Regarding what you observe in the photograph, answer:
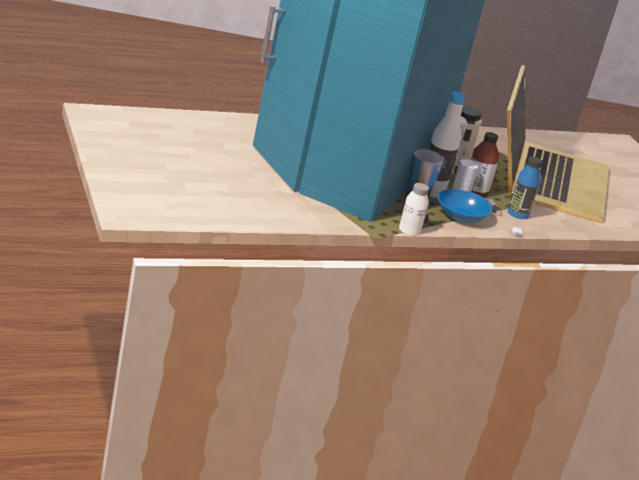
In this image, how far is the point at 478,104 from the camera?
4372 millimetres

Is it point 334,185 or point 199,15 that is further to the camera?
point 199,15

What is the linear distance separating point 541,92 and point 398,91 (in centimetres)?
213.7

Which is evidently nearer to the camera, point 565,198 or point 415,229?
point 415,229

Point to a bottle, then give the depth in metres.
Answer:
(447,141), 2.632 metres

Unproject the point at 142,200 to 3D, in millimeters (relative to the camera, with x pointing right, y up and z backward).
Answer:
(-346, 77, -2423)

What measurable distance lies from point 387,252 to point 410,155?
5.727 feet

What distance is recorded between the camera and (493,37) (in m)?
4.247

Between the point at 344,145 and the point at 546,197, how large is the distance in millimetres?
550

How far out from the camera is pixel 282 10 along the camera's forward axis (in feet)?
8.366

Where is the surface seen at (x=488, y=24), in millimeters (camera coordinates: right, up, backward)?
(574, 730, -4214)

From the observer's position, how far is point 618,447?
256.3 centimetres

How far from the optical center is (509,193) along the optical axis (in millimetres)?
2778

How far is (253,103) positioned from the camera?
5250 mm

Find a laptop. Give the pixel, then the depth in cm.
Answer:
(559,169), 293.4 cm

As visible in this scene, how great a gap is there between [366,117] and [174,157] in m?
0.436

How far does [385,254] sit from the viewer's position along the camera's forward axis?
4339 mm

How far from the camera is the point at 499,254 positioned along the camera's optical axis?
177.57 inches

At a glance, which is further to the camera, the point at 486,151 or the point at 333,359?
the point at 486,151
